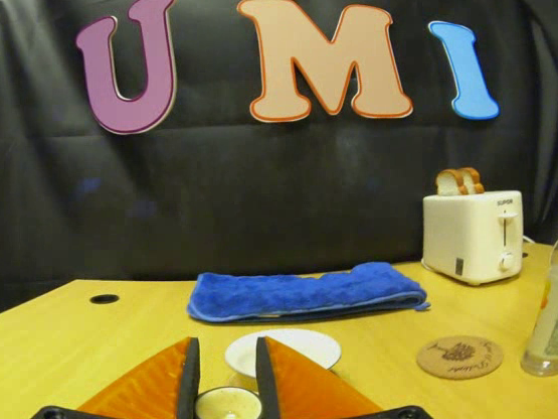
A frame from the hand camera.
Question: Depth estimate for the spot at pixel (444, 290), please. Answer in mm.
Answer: 462 mm.

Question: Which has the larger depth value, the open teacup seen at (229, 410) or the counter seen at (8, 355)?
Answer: The counter.

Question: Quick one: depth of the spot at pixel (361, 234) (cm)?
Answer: 63.1 cm.

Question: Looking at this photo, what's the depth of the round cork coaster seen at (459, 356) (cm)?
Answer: 25.0 cm.

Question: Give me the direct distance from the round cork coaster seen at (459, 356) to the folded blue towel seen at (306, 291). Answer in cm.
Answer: 22.2 cm.

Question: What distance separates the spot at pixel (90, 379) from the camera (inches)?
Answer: 8.9 in.

